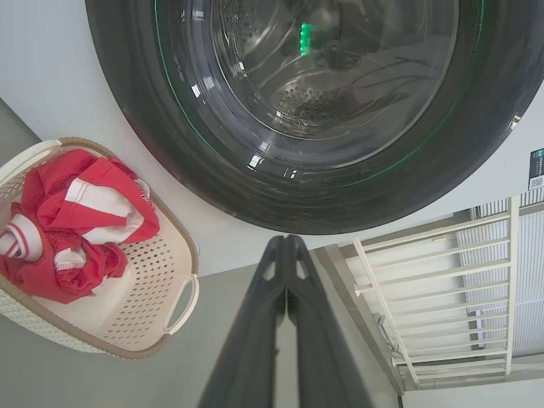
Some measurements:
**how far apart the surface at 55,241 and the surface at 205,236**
22.9 cm

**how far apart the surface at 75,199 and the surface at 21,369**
24.8 cm

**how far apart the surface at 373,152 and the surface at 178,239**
37.3 cm

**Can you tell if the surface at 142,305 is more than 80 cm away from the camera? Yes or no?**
No

